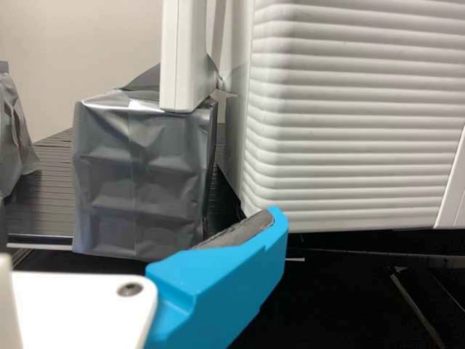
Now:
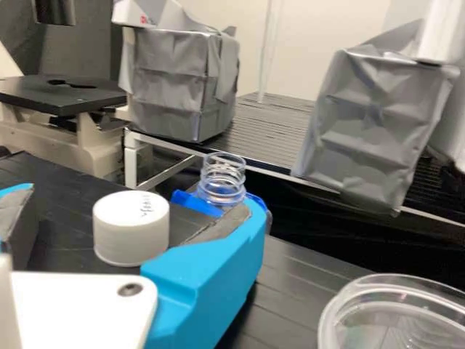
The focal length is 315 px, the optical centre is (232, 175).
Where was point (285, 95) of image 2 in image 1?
hidden
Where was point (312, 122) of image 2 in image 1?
[76, 188]
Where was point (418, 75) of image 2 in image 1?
[171, 124]
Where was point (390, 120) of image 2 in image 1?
[159, 175]
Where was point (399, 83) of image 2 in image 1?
[155, 134]
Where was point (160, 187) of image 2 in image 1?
out of view
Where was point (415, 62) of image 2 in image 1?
[164, 111]
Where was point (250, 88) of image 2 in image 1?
hidden
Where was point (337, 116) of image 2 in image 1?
[102, 178]
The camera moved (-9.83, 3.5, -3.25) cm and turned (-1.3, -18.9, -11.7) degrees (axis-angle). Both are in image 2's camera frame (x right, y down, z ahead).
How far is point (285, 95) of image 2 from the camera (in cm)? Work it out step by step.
In image 1: hidden, so can't triangulate
Depth ≈ 83.8 cm
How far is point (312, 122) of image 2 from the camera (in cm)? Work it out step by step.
In image 1: (76, 188)
Lens distortion: small
Corrected for the turn = (76, 188) rotated by (1.3, 18.9, 11.7) degrees = (191, 161)
Parallax in x = 191 - 312 = -121 px
Pixels from centre = 191 - 232 = -41 px
Depth = (focal length * move right - pixels from centre * move ahead) / parallax = (315 * (-9.83) - (-41) * (-3.25)) / (-121) = (-3096.45 - 133.25) / (-121) = -3229.7 / (-121) = 26.7 cm
